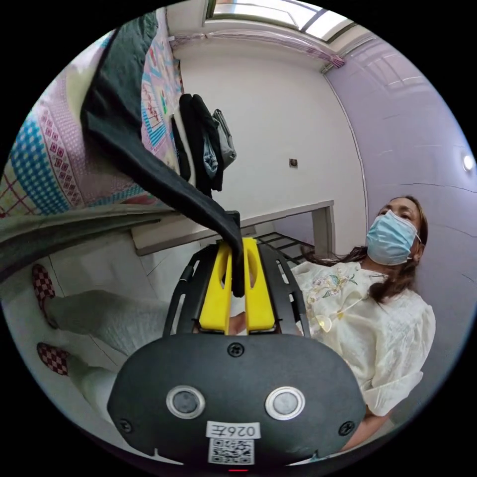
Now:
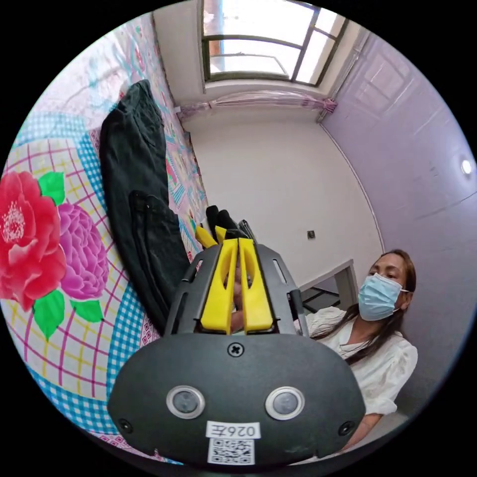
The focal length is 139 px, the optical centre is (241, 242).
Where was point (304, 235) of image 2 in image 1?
[286, 162]
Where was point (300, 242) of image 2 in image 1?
[282, 168]
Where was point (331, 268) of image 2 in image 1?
[310, 203]
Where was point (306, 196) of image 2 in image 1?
[294, 127]
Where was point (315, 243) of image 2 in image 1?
[297, 173]
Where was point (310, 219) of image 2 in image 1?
[294, 149]
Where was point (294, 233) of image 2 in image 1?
[277, 158]
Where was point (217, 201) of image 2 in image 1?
hidden
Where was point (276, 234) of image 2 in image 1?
[256, 155]
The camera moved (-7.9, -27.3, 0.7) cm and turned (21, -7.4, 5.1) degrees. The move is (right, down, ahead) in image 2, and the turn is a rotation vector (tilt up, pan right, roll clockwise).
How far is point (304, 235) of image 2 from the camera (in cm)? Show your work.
In image 1: (286, 162)
Lens distortion: too large to triangulate
Depth ≈ 126.2 cm
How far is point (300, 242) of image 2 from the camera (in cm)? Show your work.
In image 1: (282, 168)
Lens distortion: too large to triangulate
Depth ≈ 125.7 cm
